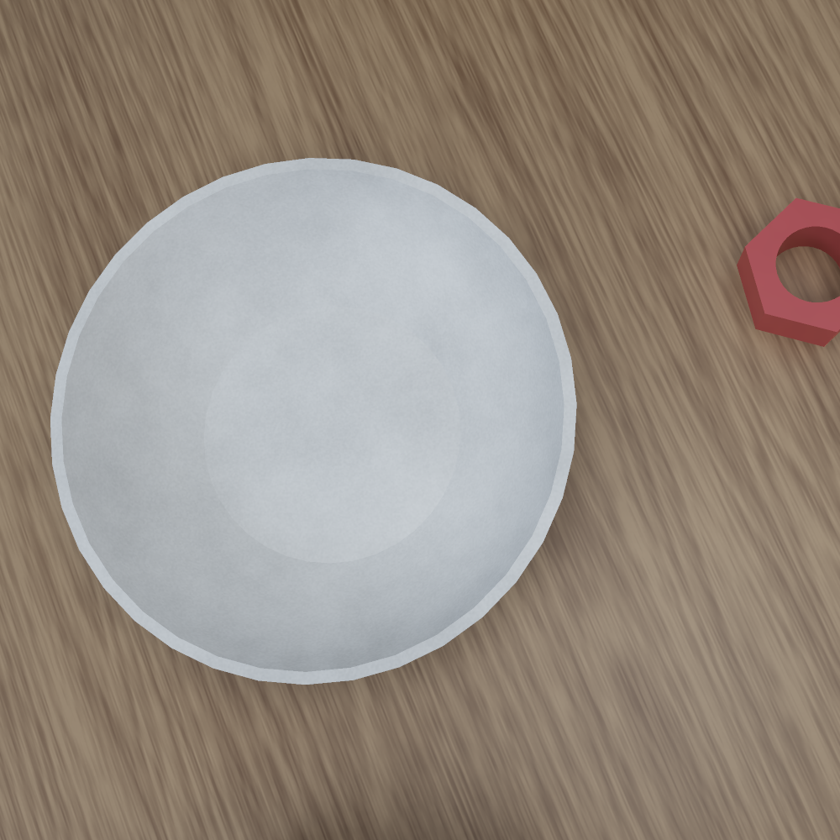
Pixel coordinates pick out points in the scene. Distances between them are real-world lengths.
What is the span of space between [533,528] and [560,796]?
75 millimetres

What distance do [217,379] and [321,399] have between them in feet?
0.098

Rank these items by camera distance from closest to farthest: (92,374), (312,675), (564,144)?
1. (312,675)
2. (92,374)
3. (564,144)

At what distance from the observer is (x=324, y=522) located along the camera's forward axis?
0.345 metres

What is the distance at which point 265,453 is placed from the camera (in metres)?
0.350

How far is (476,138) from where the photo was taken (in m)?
0.363

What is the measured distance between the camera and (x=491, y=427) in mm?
338

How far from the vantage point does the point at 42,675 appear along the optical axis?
13.82 inches

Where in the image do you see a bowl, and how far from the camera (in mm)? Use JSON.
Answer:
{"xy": [313, 421], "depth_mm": 350}

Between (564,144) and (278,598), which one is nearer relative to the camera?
(278,598)

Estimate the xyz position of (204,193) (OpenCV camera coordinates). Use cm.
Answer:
(-5.6, -5.9, 33.1)

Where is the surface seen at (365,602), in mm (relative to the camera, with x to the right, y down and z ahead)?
(-14, 47, 331)

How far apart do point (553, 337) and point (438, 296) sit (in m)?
0.043

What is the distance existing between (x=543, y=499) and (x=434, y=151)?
4.44 inches

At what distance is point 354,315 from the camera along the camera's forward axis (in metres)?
0.354

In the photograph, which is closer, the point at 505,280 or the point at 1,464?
the point at 505,280

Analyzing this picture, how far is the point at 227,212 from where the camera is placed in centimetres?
33.7

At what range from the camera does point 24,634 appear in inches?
13.92
